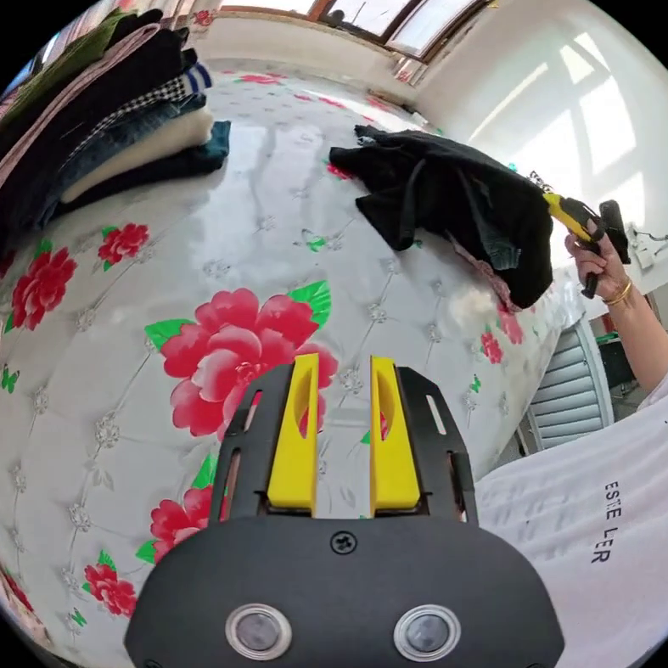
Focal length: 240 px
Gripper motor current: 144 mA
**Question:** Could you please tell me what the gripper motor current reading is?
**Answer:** The gripper motor current reading is 144 mA.

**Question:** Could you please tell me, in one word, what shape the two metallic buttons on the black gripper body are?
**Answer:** Round

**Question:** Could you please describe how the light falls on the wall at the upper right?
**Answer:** Bright patches of light fall across the wall, with darker areas between them.

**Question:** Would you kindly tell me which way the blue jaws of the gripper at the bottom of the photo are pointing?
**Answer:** The jaws are actually yellow rather than blue, and they point away from the camera.

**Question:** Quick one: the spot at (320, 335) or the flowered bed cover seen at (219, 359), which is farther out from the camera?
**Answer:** The spot at (320, 335)

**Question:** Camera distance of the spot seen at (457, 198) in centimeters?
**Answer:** Around 56.9 cm

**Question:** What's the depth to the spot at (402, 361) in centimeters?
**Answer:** Around 38.6 cm

